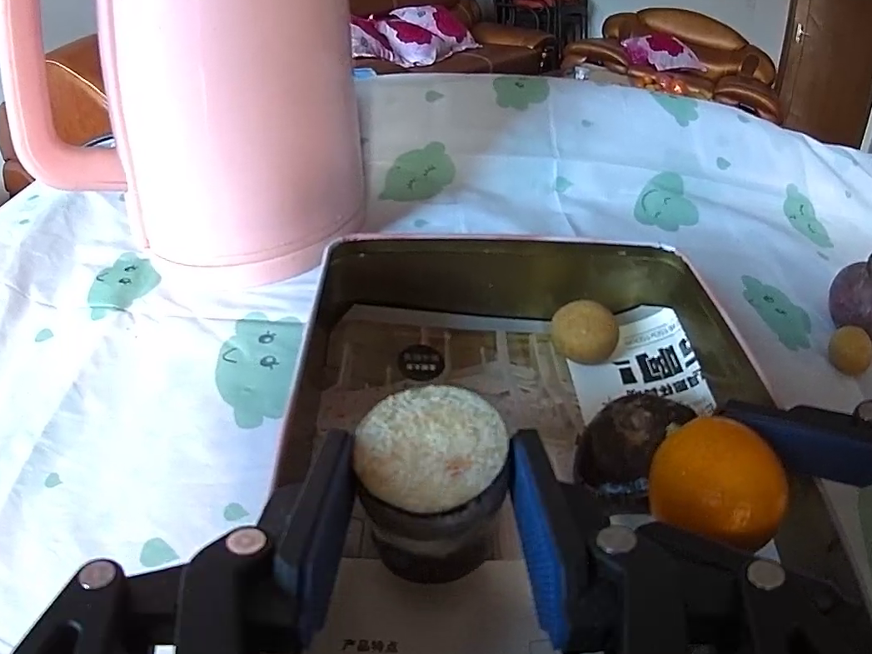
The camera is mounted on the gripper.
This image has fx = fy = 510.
Operator: Give your best guess for how wide the small yellowish ball @ (586, 334) is. Give it in cm. Reply in plain English.
Robot: I'd estimate 2.8 centimeters.
Operator: Please identify which of the glossy orange @ (716, 476) and the dark wrinkled fruit @ (864, 292) is nearest the camera. Reply in plain English.
Robot: That's the glossy orange.
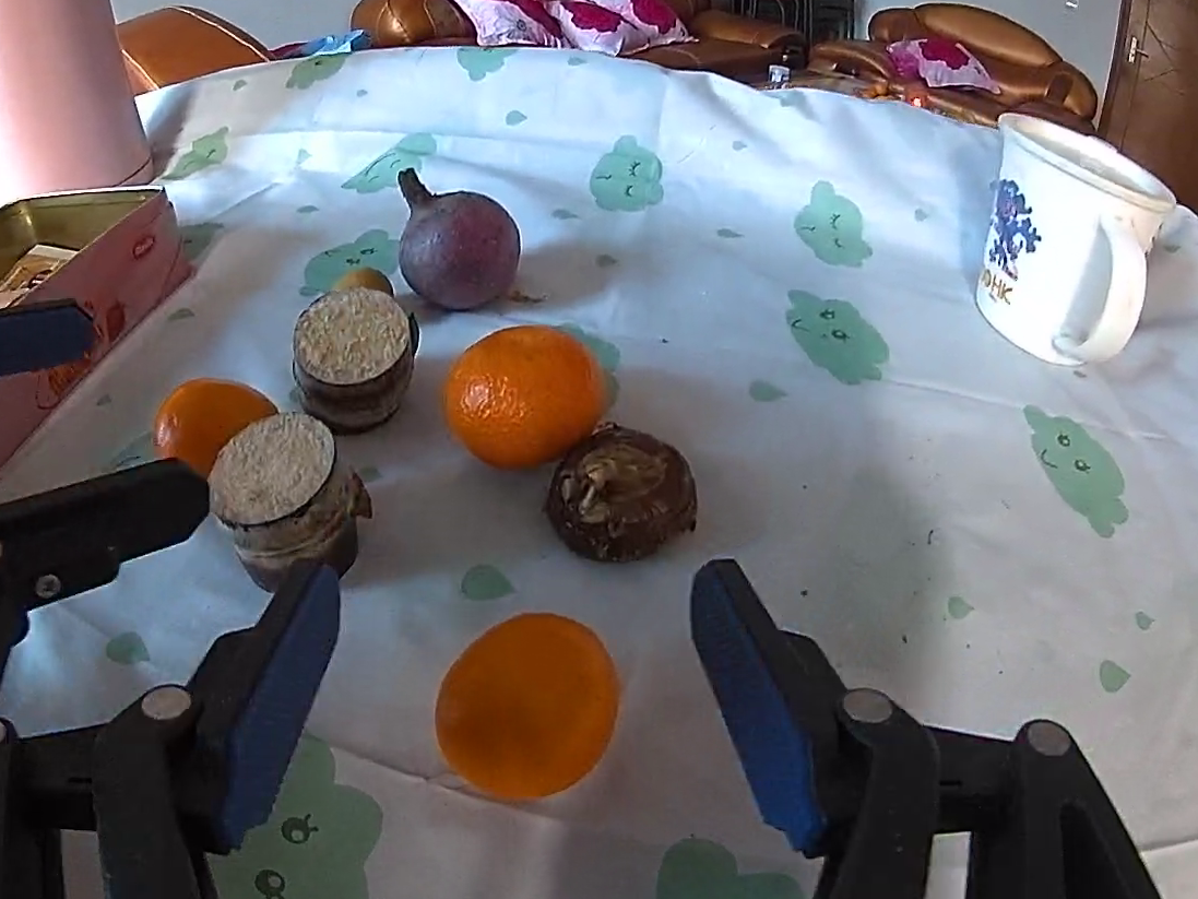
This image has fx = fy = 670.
Operator: Give your best guess for how wide the purple fruit is. Give it in cm. Reply in plain English.
Robot: I'd estimate 4.7 centimeters.
Operator: Please identify which of the orange @ (531, 695) and the pink kettle is nearest the camera. Reply in plain English.
Robot: That's the orange.
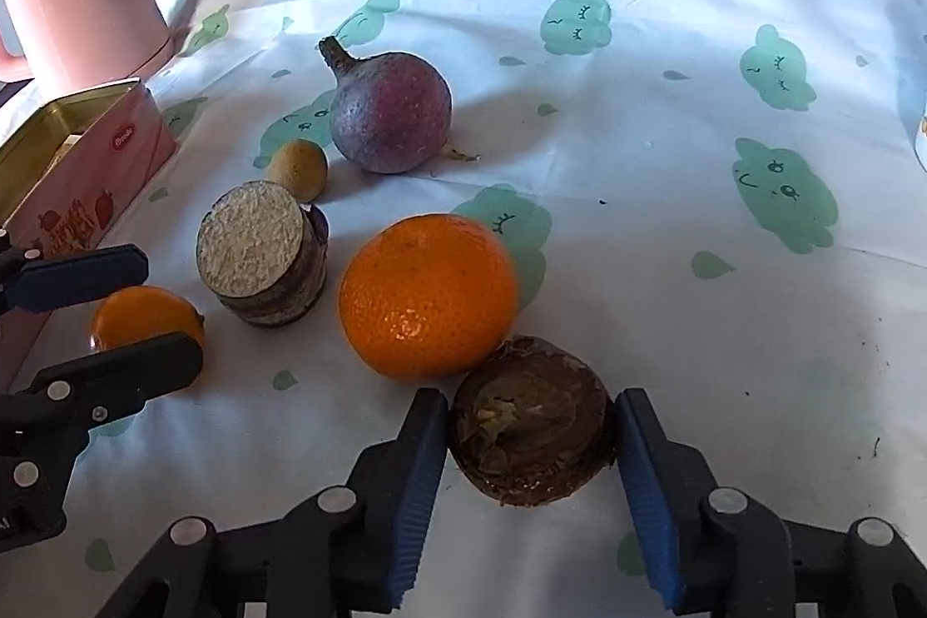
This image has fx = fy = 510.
Operator: Give your best guess for how wide the dark brown round fruit @ (532, 412) is. Give it in cm. Reply in plain English.
Robot: I'd estimate 3.7 centimeters.
Operator: Please identify which of the orange @ (430, 288) and the reddish round fruit @ (389, 119) is nearest the camera. Reply in plain English.
Robot: That's the orange.
